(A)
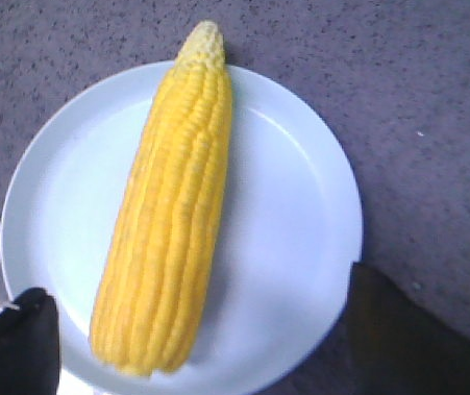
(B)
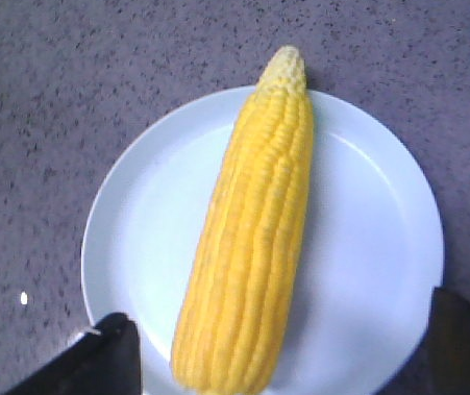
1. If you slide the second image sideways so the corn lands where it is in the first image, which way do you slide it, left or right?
Left
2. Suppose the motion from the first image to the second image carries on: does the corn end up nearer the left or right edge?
Right
